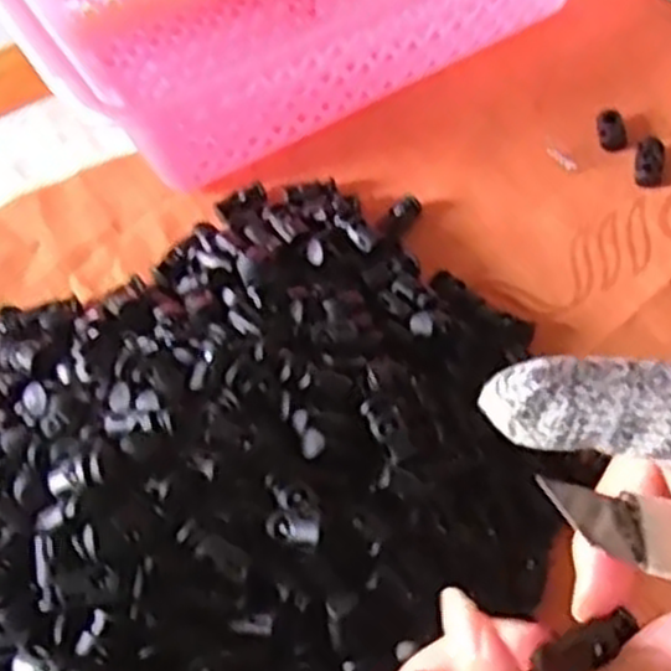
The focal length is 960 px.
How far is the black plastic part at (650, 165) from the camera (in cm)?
48.1
